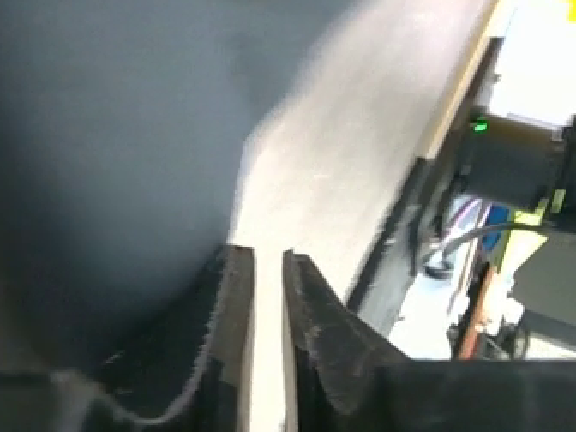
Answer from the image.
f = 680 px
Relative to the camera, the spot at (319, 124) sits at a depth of 21.4cm.
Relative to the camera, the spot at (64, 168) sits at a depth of 10.3cm.
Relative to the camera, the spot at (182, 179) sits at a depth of 13.6cm.
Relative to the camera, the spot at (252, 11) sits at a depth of 13.7cm.
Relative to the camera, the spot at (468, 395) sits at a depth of 3.4cm.
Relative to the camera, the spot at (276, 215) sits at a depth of 20.4cm.
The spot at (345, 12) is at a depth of 20.2cm.
